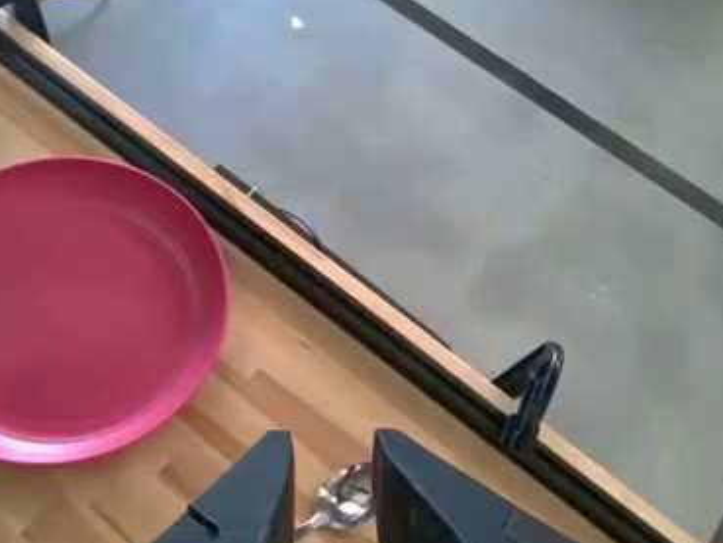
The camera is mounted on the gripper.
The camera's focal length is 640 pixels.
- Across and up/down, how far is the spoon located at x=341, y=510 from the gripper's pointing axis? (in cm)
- Shift 3.5 centimetres to the right and 21.7 centimetres down.
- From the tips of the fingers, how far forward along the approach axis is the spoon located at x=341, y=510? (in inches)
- It's 11.6 inches.
